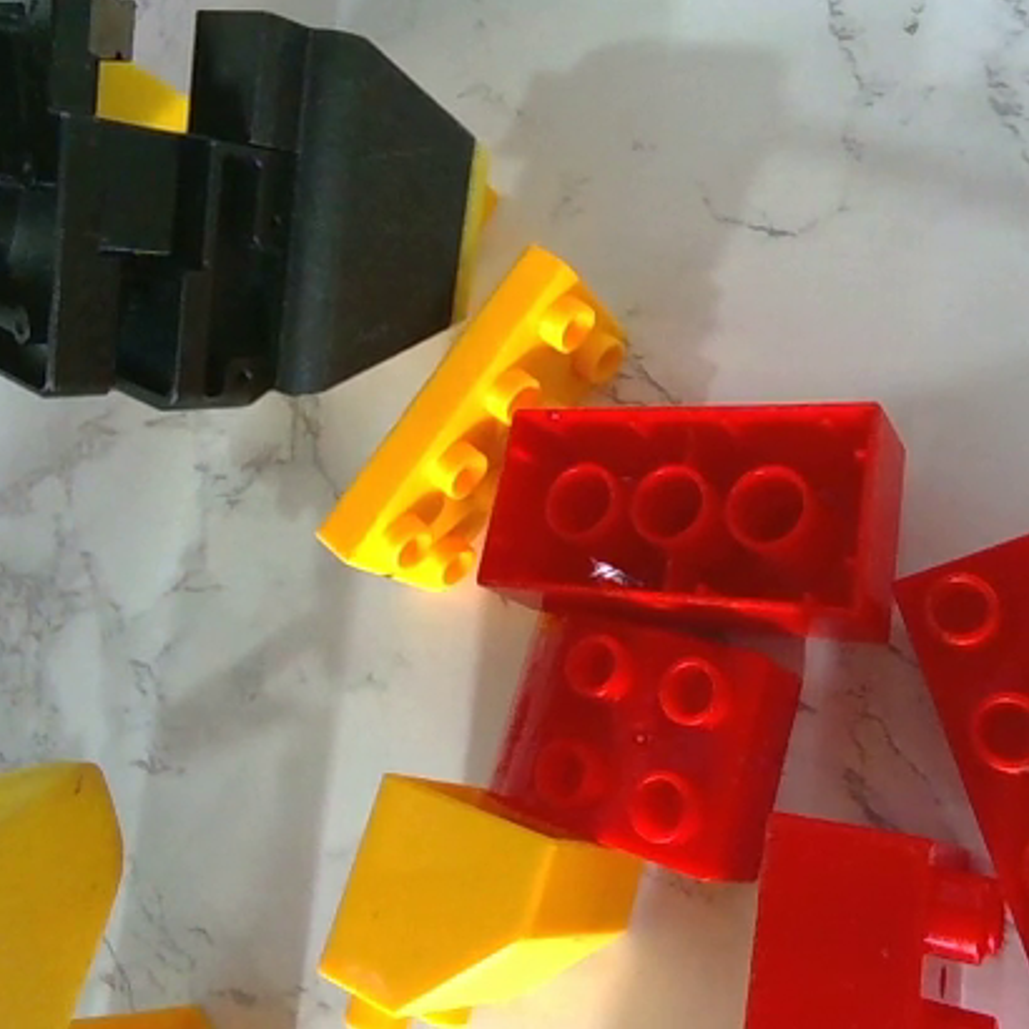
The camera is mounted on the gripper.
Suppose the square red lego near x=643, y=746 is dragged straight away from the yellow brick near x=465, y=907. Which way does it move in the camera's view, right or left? right
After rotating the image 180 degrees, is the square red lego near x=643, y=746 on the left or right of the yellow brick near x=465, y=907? left
